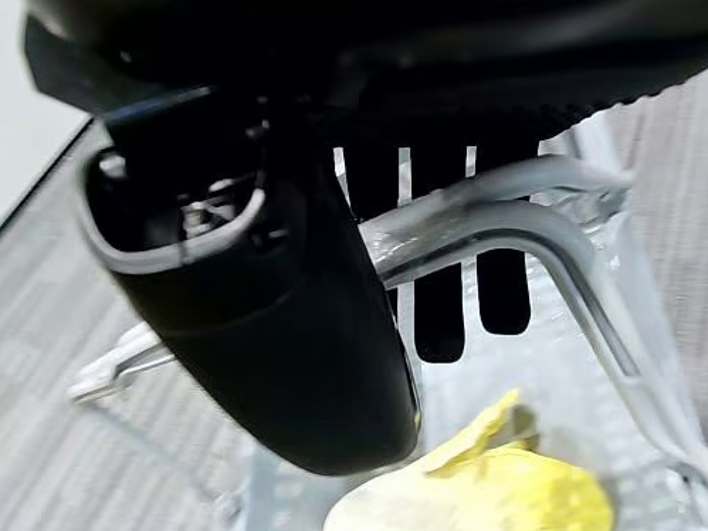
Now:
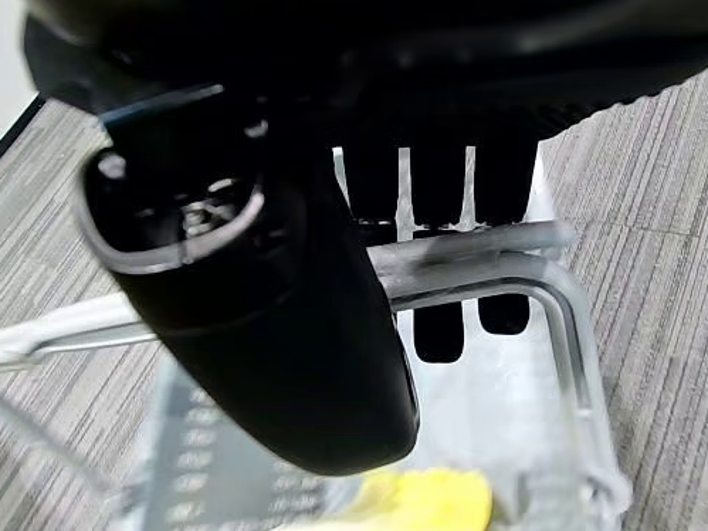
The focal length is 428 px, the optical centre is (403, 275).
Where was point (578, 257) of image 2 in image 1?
hidden
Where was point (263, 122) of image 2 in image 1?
on the gripper
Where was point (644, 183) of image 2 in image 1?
hidden
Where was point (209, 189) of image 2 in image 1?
on the gripper
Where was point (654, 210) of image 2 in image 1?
hidden
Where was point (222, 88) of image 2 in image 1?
on the gripper
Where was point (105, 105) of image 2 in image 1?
on the gripper
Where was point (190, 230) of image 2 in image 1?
on the gripper
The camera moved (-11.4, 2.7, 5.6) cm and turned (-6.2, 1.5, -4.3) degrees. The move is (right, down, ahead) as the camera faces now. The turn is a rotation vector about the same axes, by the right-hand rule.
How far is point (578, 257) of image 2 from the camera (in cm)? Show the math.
Same point in image 1: hidden, so can't triangulate
Depth by eye: about 69.5 cm
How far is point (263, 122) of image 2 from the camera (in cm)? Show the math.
Same point in image 1: it moves with the camera, so can't triangulate
Depth by eye: about 5.5 cm
